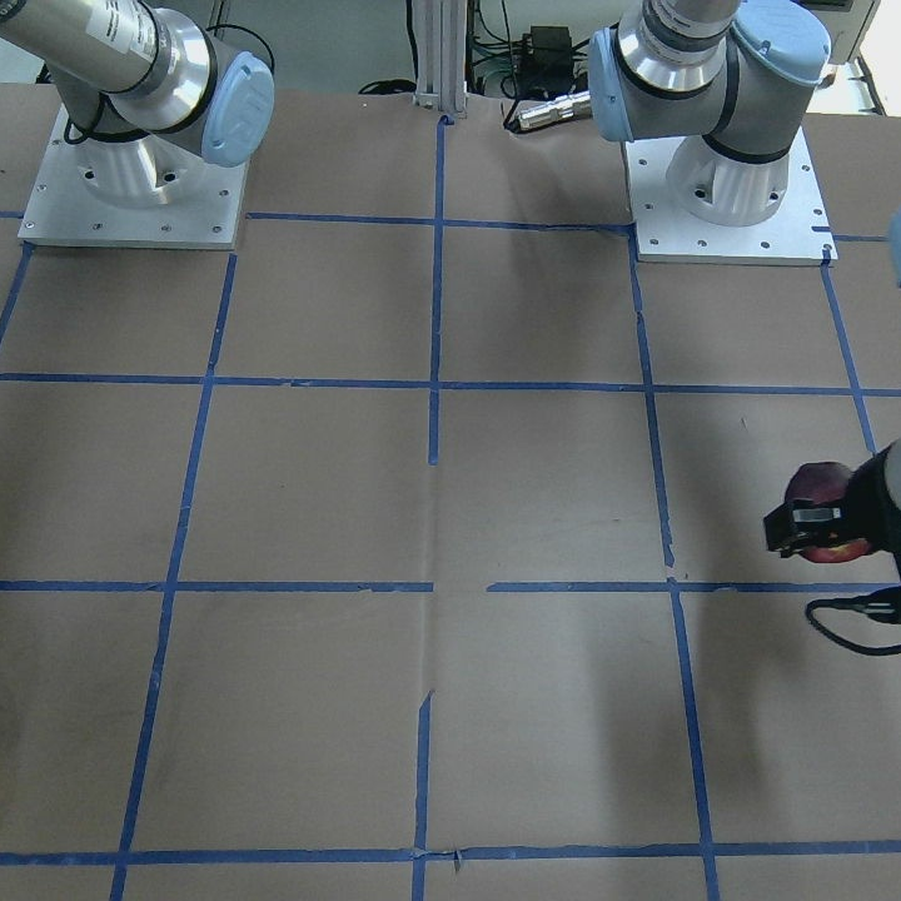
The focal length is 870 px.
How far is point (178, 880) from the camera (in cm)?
71.5
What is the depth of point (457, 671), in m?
0.808
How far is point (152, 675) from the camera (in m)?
0.798
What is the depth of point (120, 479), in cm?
89.7
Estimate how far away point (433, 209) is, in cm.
110.0
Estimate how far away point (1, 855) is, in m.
0.718
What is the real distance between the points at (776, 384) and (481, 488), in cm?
36.4
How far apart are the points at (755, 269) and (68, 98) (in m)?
0.813
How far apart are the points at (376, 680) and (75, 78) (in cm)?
59.6
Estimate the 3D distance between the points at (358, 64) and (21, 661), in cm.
191.2
